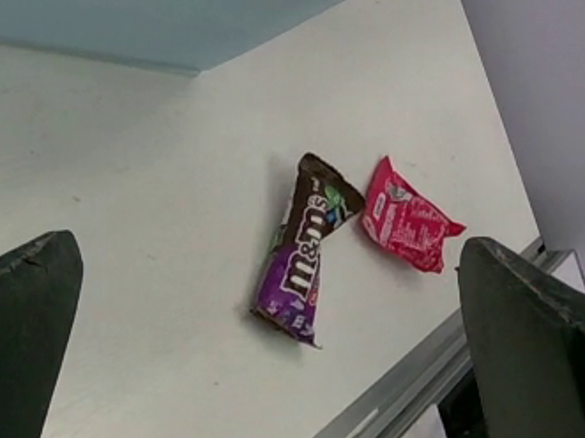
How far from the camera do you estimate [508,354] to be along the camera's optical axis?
0.12 metres

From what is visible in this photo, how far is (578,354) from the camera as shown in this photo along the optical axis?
0.290 feet

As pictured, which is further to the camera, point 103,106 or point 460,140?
point 460,140

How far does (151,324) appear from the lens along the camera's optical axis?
0.40 meters

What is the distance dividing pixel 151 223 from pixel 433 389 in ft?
1.02

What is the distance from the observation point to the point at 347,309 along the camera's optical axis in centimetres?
53.5

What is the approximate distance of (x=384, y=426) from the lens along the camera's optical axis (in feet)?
1.78

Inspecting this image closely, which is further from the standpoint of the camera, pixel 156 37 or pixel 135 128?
pixel 135 128

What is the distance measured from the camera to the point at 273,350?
46.8 cm

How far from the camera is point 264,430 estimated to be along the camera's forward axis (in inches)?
17.68

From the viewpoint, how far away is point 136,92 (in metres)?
0.42

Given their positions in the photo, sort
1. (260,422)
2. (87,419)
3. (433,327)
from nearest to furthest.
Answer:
(87,419) < (260,422) < (433,327)

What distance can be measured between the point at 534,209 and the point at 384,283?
39.4 cm

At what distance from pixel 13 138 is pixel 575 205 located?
0.70 metres

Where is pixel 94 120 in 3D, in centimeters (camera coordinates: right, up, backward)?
(-11.4, 5.7, -39.7)

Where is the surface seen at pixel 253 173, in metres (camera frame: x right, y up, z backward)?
(-0.027, 0.032, -0.487)

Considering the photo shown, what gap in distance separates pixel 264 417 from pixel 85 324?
0.14 meters

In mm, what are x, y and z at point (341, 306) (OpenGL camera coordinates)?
(37, -65, -530)

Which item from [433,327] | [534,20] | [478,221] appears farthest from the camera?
[534,20]

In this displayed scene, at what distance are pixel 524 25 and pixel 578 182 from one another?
20.3 centimetres

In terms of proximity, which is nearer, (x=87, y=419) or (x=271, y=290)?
(x=87, y=419)

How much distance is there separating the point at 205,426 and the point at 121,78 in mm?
213

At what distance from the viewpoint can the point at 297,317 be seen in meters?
0.46
